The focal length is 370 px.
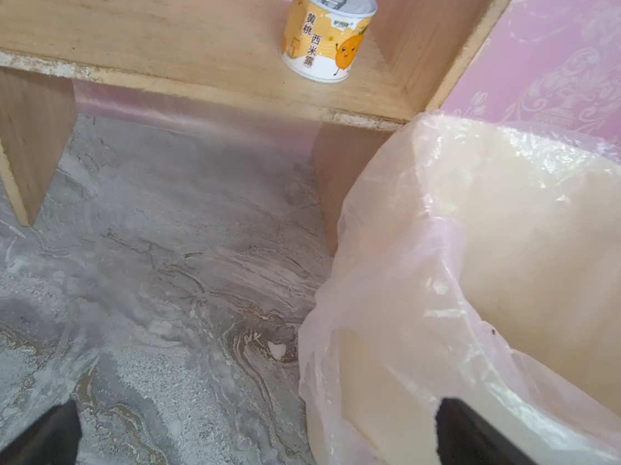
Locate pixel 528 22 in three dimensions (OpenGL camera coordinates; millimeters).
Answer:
(290, 269, -537)

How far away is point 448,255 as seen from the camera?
0.623ft

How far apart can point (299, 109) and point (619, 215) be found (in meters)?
0.255

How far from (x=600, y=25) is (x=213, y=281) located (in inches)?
24.09

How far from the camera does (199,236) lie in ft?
1.522

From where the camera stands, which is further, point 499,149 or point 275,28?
point 275,28

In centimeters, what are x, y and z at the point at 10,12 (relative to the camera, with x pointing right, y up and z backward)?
(-24.8, 17.0, -26.6)

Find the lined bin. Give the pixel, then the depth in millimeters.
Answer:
[594,295], 336 millimeters

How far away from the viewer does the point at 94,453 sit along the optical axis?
12.12 inches

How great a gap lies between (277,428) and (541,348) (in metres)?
0.251

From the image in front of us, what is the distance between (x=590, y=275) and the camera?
1.111ft

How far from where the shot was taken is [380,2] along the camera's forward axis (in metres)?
0.442

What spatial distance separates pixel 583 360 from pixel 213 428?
31.7cm

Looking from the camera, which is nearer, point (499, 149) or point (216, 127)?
point (499, 149)

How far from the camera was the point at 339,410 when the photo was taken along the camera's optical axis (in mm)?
253

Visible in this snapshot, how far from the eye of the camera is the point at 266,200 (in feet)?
1.759

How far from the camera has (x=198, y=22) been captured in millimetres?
346
